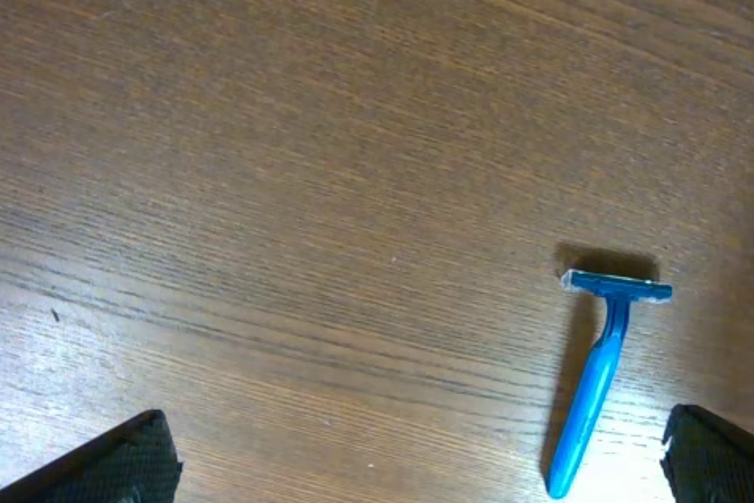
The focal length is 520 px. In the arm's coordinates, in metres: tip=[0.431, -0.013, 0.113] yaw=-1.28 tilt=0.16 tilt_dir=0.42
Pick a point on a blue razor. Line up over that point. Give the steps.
Blue razor: at (620, 290)
Going straight down, the gripper lands at: (431, 249)
Error right in the picture ≈ 0.075 m
Error up in the picture ≈ -0.013 m
Picture right, in the arm's axes = (cos(yaw), sin(yaw)) = (cos(-1.28), sin(-1.28)) = (0.287, -0.958)
Picture up, in the arm's axes = (-sin(yaw), cos(yaw)) = (0.958, 0.287)
Move = error right * picture right + error up * picture up = 0.075 * (0.287, -0.958) + (-0.013) * (0.958, 0.287) = (0.009, -0.076) m
New position = tip + move = (0.431, -0.013) + (0.009, -0.076) = (0.440, -0.089) m
Distance to move = sqrt(0.009^2 + (-0.076)^2) = 0.077 m
Lined up before moving (within 0.02 m)? 0.077 >= 0.02, so no
